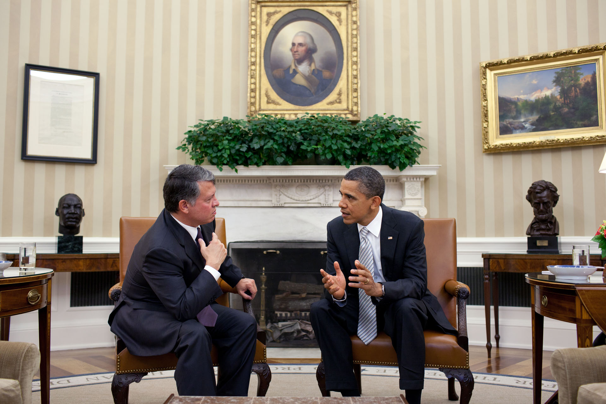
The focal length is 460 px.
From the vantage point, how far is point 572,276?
2285 millimetres

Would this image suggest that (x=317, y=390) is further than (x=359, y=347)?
Yes

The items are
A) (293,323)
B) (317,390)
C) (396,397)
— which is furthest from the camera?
(293,323)

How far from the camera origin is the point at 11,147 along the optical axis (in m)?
4.33

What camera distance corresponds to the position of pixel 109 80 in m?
4.59

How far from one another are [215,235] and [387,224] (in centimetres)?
92

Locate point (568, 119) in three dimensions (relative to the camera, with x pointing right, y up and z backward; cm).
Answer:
(248, 77, -427)

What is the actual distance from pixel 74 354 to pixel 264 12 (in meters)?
3.71

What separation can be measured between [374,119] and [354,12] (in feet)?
4.00

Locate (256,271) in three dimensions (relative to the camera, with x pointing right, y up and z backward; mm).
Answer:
(-416, -620, -4086)

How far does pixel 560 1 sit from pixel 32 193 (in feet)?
17.7

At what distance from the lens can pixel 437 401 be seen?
2.80 meters

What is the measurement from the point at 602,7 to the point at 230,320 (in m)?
4.45

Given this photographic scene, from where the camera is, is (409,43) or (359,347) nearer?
(359,347)

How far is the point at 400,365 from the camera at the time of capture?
7.09 ft

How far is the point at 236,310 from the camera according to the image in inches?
92.0

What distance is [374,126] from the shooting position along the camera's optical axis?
4.20 metres

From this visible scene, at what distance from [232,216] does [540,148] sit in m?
3.01

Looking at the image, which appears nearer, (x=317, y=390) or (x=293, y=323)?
(x=317, y=390)

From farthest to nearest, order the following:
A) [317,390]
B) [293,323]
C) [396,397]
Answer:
1. [293,323]
2. [317,390]
3. [396,397]

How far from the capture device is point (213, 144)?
4.19 m

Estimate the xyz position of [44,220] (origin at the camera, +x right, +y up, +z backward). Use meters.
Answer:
(-2.47, -0.18, -4.38)

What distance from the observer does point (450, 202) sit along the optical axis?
4527 millimetres
